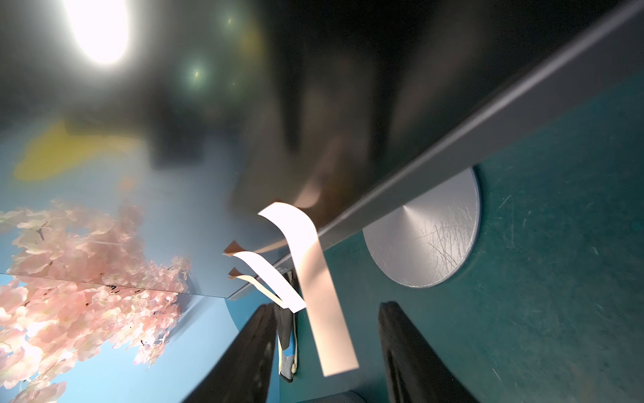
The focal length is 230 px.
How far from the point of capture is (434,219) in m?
0.273

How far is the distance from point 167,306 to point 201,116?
776mm

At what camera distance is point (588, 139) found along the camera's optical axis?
176mm

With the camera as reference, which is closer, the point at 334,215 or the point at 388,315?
the point at 388,315

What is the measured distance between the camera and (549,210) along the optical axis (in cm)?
19.1

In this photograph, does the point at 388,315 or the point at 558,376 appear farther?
the point at 558,376

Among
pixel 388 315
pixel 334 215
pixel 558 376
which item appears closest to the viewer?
pixel 388 315

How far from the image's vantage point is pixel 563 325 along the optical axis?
0.580ft

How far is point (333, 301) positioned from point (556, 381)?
0.721 ft

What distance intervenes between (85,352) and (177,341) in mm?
323

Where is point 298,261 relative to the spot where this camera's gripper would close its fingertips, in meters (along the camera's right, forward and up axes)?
(-0.012, 0.011, 0.019)

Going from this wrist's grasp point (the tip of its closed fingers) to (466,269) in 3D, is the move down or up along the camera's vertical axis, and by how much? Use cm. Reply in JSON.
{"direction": "down", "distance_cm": 3.2}

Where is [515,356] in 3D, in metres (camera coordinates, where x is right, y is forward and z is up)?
(0.171, 0.200, -0.140)

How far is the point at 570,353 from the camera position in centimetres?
17.2

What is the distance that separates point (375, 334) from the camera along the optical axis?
0.356 meters

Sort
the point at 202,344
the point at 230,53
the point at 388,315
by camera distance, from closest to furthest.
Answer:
the point at 230,53, the point at 388,315, the point at 202,344

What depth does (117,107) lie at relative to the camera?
0.075 metres

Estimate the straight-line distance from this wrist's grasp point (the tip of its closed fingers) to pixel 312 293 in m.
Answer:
0.010

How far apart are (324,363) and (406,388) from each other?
0.119 feet

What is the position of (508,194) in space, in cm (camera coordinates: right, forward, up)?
(18.1, 21.9, -0.6)

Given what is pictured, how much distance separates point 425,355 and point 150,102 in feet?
0.364

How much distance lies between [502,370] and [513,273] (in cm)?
8.3

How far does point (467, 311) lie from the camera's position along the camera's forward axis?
0.239 m

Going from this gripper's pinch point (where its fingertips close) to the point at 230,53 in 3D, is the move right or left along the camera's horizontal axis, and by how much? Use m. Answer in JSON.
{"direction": "left", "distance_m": 0.025}

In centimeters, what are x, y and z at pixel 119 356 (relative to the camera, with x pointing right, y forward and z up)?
(-54.2, 60.0, -41.7)

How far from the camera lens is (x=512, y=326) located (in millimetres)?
205

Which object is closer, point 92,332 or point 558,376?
point 558,376
